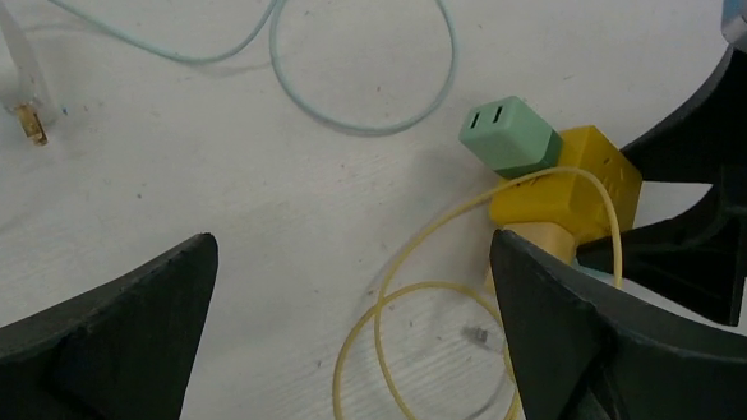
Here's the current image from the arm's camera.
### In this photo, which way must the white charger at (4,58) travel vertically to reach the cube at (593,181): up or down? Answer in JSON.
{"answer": "down"}

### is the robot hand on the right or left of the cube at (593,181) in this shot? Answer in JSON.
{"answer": "left"}

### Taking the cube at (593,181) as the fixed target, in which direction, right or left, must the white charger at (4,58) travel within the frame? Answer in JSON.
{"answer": "right"}

